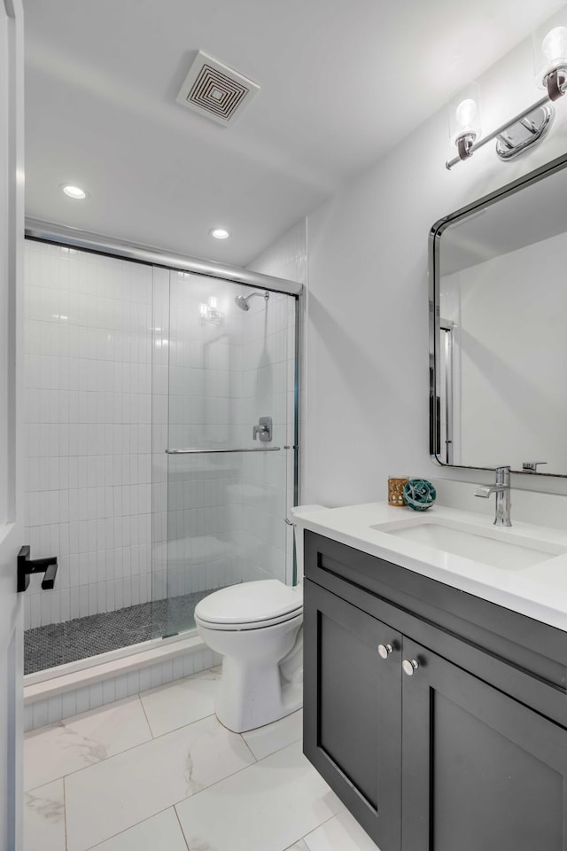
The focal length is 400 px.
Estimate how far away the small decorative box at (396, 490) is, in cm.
139.1
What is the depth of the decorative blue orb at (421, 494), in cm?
130.6
